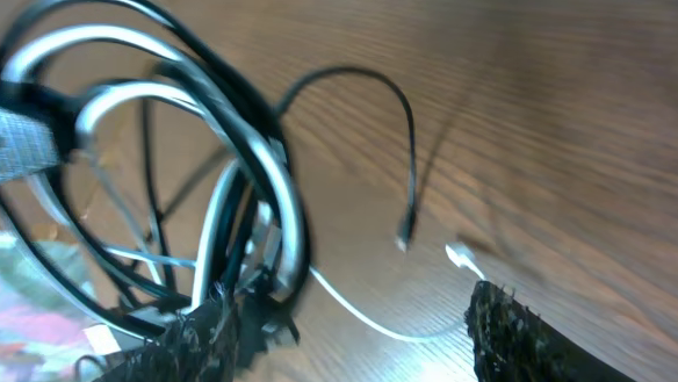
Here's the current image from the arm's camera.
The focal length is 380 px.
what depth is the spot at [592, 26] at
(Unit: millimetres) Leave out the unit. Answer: 258
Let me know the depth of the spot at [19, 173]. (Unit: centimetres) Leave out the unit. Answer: 11.8
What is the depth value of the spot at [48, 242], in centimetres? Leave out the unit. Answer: 86.3
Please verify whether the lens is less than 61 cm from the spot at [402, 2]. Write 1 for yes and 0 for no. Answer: 1
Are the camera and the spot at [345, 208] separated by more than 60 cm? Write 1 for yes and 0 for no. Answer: 0
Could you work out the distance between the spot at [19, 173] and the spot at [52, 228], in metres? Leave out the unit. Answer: 0.922
